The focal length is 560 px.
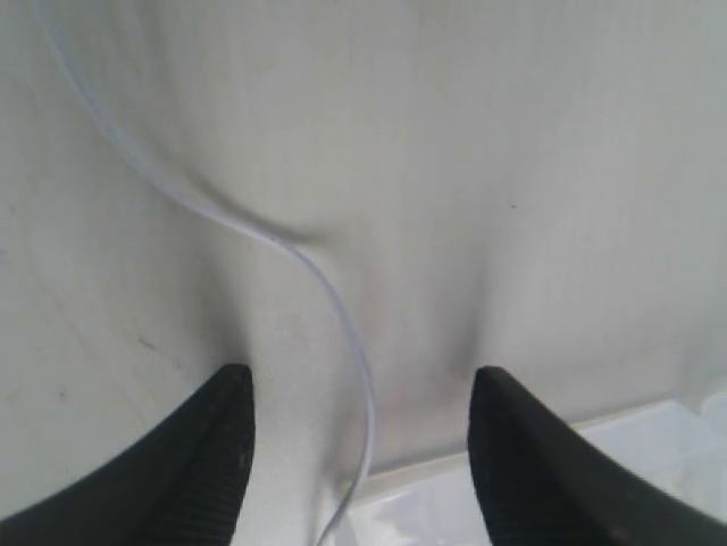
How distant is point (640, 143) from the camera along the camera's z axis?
0.118 m

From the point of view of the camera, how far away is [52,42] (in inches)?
3.85

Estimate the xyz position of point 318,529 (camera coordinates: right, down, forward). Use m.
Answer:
(-0.011, 0.069, 0.141)

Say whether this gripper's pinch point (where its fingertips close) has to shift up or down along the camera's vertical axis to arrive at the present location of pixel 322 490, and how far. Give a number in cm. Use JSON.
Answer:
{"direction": "down", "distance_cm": 2.6}

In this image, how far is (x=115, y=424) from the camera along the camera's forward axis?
0.123 m

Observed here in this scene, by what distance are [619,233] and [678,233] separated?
0.014 meters

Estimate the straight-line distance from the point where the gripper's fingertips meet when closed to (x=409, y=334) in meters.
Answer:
0.018

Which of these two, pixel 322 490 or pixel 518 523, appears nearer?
pixel 518 523

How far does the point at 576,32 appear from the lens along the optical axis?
109 mm

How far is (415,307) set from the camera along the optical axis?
0.408ft

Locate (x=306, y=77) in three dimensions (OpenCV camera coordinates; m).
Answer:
(-0.010, -0.032, 0.105)

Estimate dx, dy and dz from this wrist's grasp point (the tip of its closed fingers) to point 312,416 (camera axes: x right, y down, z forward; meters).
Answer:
(-0.011, 0.006, 0.010)

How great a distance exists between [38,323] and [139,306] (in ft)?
0.065

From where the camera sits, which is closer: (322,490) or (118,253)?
(118,253)

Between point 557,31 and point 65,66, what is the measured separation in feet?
0.297

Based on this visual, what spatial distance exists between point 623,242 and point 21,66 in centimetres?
12.4

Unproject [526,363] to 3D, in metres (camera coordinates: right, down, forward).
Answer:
(0.039, 0.027, 0.133)

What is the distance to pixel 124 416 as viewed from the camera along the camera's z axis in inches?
4.85

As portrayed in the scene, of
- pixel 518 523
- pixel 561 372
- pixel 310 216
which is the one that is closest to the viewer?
pixel 518 523

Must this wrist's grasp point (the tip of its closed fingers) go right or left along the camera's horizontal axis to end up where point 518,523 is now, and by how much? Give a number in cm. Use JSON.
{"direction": "right", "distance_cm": 2.6}

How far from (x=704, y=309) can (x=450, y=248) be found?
66 millimetres

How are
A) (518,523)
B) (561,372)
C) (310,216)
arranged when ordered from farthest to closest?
(561,372)
(310,216)
(518,523)

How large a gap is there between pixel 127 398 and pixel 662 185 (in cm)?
12.5

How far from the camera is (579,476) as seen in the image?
0.077m

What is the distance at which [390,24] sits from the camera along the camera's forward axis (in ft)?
0.341

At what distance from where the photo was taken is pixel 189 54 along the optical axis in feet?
0.332

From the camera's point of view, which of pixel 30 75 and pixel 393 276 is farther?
pixel 393 276
